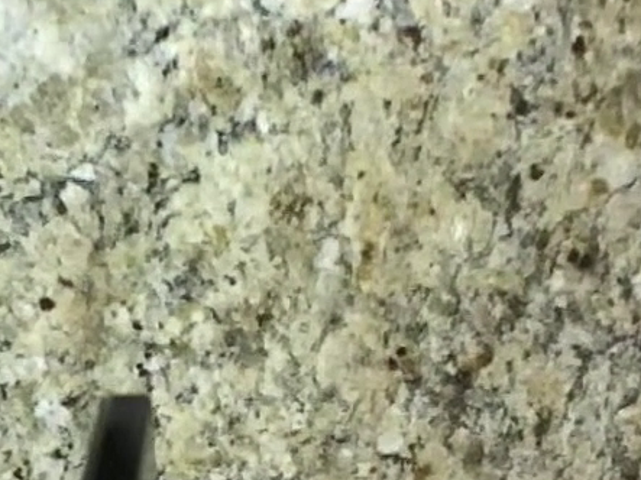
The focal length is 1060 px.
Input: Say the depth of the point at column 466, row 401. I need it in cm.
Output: 38.7
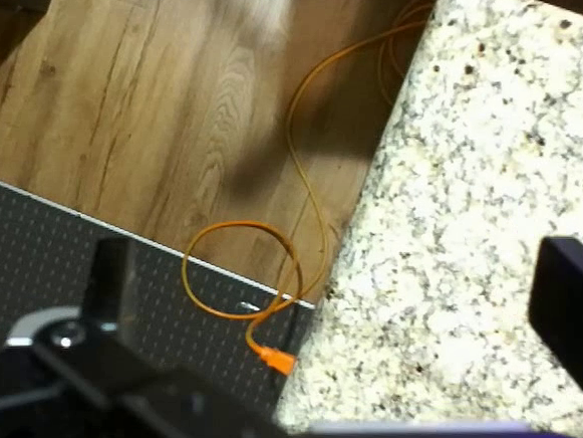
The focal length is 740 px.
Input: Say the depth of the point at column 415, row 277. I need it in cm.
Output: 56.2
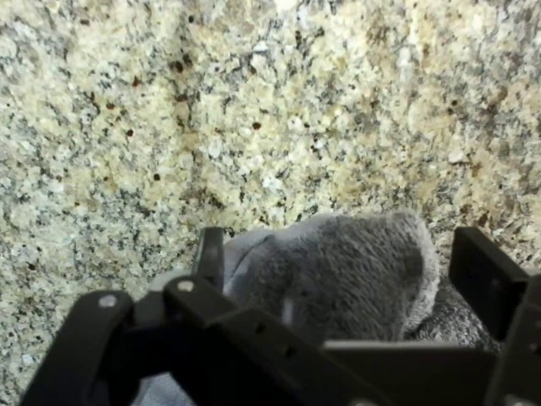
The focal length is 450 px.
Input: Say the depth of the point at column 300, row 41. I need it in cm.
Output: 27.2
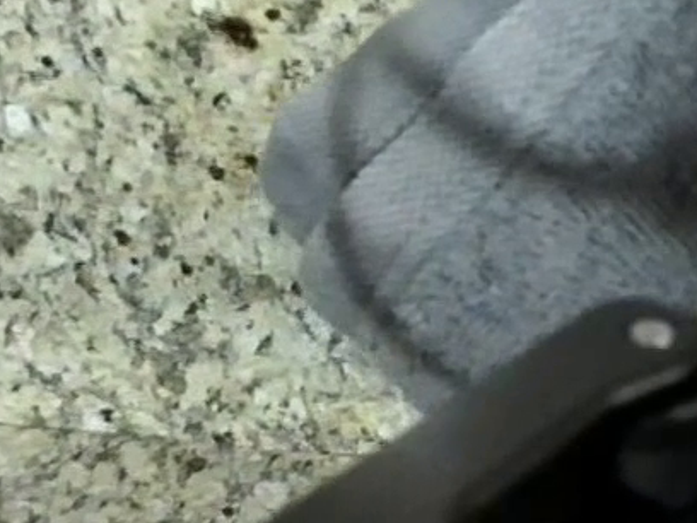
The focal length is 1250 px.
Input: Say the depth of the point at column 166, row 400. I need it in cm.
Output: 45.5
